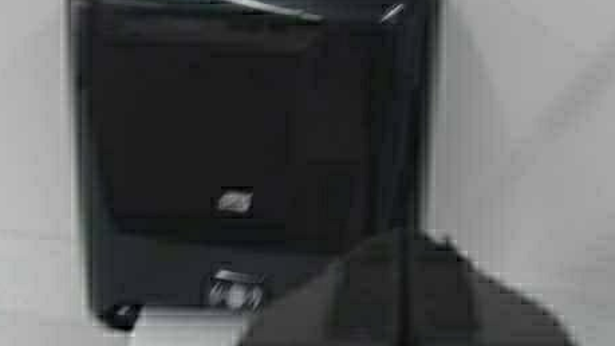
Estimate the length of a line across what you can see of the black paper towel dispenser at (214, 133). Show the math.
Physical size ≈ 28.9 cm
Edge pixels: (78, 133), (426, 133)
Size in the image = 426 - 78 = 348 px
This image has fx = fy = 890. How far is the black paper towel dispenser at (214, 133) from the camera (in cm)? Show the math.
Distance = focal length · physical size / size in the image = 890 · 28.9 / 348 = 73.9 cm
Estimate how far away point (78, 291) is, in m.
0.985
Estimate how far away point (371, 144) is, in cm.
72.7
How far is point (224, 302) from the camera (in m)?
0.772
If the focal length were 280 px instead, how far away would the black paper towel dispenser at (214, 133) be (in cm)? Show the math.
Distance = focal length · physical size / size in the image = 280 · 28.9 / 348 = 23.3 cm
